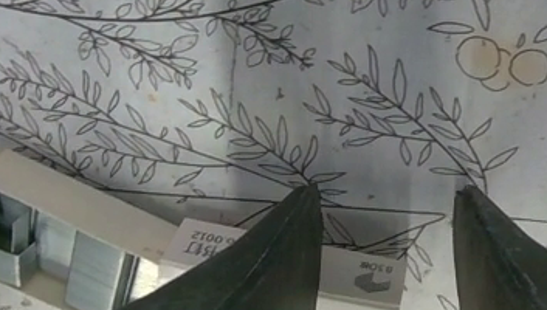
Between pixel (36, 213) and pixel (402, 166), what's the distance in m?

0.088 m

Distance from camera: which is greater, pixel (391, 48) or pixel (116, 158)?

Pixel (116, 158)

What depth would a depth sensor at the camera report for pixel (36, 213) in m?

0.171 m

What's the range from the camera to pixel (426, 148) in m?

0.144 m

